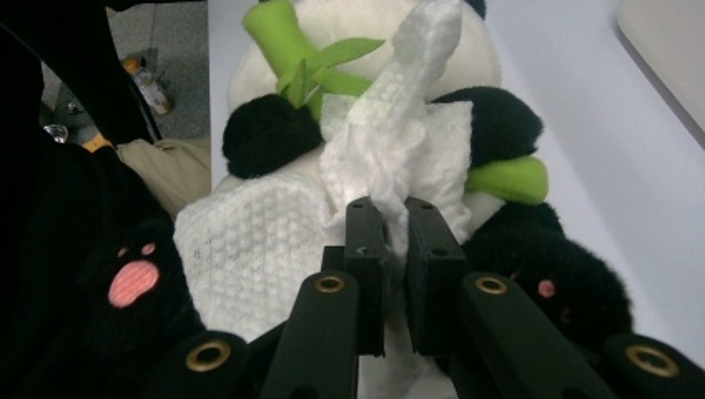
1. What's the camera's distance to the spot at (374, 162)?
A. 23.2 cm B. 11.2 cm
B.
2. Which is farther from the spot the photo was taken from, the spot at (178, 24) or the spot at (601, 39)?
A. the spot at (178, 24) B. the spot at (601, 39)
A.
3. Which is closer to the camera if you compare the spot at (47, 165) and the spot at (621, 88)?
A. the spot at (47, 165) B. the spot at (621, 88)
B.
